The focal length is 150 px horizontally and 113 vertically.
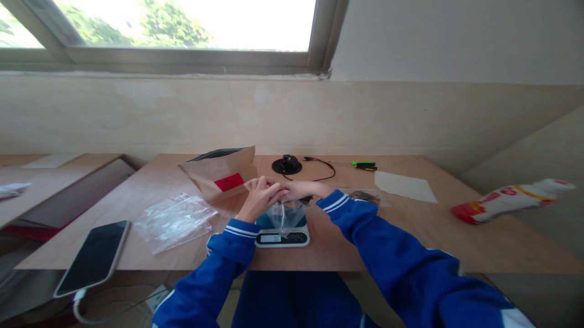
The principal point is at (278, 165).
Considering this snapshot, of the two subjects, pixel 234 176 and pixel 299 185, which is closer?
pixel 299 185

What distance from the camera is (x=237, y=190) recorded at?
0.487 m

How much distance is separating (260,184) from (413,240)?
0.271 metres

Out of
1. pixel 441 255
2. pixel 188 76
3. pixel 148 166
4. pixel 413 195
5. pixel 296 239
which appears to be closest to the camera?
pixel 441 255

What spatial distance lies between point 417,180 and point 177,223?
2.622 ft

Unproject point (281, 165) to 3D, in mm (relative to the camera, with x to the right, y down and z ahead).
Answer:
(12, 2, 586)

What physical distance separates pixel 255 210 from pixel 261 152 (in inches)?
17.01

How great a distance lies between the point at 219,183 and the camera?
37.0 cm

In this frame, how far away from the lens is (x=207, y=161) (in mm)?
312

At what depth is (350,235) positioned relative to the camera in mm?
257

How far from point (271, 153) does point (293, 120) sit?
221 millimetres

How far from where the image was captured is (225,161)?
32.8 cm

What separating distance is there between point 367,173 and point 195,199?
620mm

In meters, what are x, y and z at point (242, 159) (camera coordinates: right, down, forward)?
(-0.090, -0.018, 0.366)

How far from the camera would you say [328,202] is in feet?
0.886

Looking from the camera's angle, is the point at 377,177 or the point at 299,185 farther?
the point at 377,177

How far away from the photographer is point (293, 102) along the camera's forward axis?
0.506 meters

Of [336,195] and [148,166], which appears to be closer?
[336,195]

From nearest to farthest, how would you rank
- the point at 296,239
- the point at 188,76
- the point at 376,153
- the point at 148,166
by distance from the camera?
the point at 296,239
the point at 188,76
the point at 148,166
the point at 376,153

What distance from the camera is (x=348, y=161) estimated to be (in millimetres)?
649

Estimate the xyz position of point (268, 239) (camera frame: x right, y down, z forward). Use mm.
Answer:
(-25, 236, 348)

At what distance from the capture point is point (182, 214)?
40.1 cm

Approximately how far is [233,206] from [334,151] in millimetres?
526
